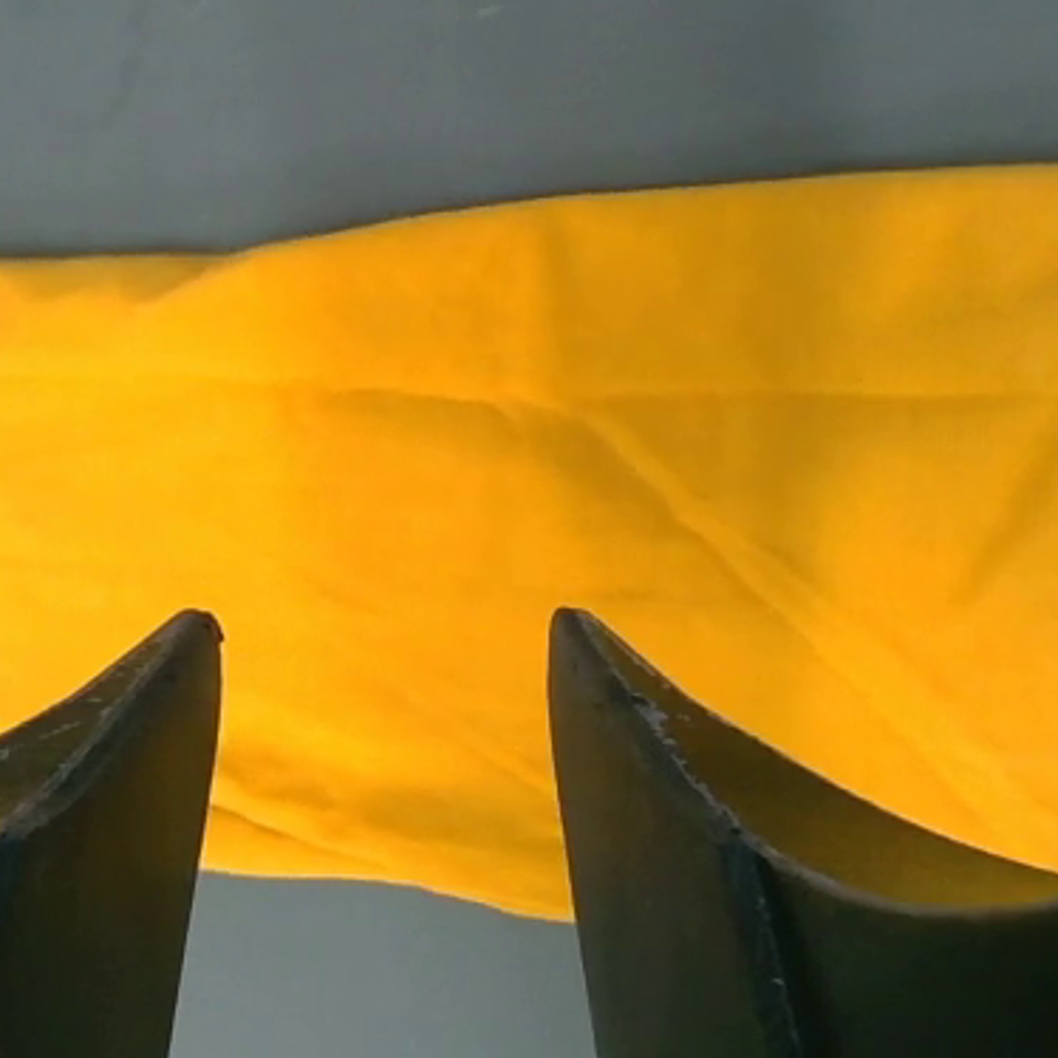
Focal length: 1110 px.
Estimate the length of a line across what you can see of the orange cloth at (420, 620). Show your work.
Actual span ~ 15.2 cm
Opposite edges: (394, 225), (439, 888)
Span in the image = sqrt((439 - 394)**2 + (888 - 225)**2) = 665 px
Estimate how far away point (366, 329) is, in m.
0.231
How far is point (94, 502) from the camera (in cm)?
27.6
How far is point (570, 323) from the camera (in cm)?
21.6
